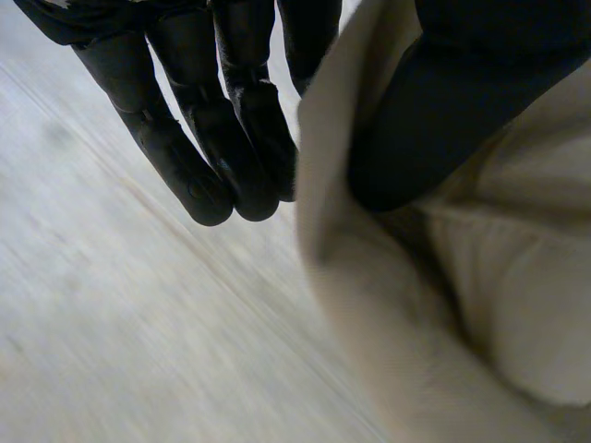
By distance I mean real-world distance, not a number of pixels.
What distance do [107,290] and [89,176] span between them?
0.199 meters

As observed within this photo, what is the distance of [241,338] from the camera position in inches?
20.46

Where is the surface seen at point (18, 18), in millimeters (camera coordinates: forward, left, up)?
(694, 534, 397)

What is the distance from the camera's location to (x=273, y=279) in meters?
0.551

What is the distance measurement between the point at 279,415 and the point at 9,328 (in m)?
0.396

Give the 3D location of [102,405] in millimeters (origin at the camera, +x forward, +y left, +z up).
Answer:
(477, 258, -241)

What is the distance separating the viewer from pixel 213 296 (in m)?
0.538

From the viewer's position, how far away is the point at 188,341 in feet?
1.681

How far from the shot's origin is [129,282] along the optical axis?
539mm

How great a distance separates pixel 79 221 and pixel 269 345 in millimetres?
355

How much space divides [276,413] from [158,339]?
19.4 cm

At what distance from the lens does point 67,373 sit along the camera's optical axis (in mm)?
489

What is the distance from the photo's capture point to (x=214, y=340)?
0.516m

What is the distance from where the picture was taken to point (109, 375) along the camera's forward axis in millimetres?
491

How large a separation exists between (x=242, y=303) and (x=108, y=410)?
0.222 metres

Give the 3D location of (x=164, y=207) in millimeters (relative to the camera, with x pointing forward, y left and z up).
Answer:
(585, 212, 28)

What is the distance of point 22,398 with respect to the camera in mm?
475

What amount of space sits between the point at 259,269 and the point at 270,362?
0.440ft
